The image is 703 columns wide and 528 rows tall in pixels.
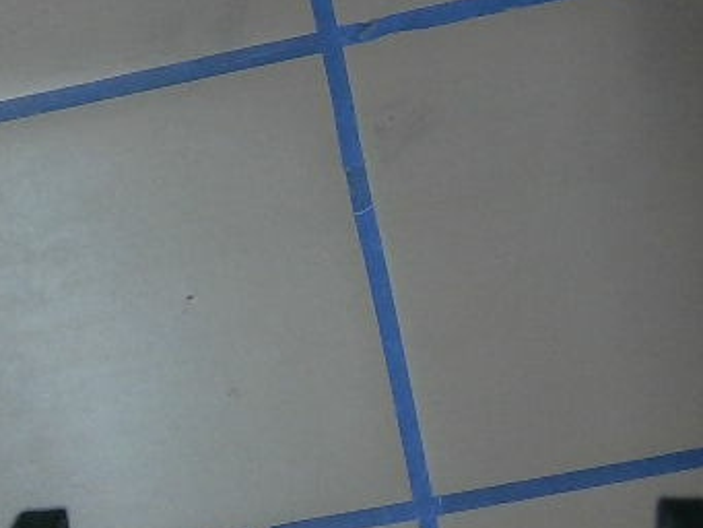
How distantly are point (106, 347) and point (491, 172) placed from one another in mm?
209

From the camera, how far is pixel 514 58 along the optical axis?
0.453 metres

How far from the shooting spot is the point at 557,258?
474 millimetres

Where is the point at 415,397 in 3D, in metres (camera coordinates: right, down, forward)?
(0.031, 0.065, 0.487)

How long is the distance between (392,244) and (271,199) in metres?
0.063

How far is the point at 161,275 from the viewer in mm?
471

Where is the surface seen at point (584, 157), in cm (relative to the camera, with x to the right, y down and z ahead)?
(11.1, -5.1, 46.4)

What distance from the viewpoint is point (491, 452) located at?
1.619 ft

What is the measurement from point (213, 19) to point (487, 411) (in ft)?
0.769

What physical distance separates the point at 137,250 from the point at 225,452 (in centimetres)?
11.2

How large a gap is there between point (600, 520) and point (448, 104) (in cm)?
22.2

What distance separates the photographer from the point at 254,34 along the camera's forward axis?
1.470 feet

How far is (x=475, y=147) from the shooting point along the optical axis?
18.18 inches

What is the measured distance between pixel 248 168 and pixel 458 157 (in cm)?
10.1

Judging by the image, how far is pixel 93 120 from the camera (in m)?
0.455

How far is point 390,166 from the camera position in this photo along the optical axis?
1.518 feet

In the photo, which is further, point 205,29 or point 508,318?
point 508,318

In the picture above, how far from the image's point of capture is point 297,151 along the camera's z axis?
460mm

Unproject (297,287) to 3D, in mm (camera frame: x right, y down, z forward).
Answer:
(-26, 12, 474)

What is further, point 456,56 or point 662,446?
point 662,446
